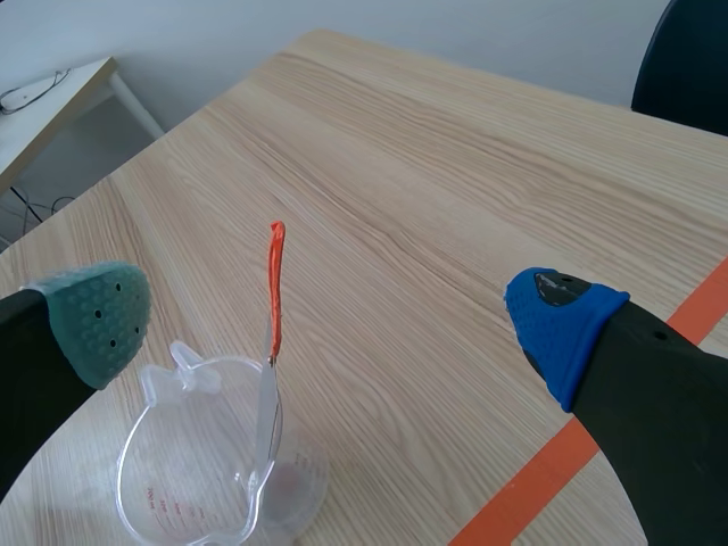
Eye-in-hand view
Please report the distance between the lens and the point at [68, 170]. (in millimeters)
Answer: ~1219mm
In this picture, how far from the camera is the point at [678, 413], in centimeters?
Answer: ~6.7cm
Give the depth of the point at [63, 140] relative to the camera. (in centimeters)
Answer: ~113.7cm
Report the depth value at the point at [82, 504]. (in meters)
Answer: ~0.324m
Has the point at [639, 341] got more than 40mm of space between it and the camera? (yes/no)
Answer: Yes
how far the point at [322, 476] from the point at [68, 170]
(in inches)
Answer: ~51.4in
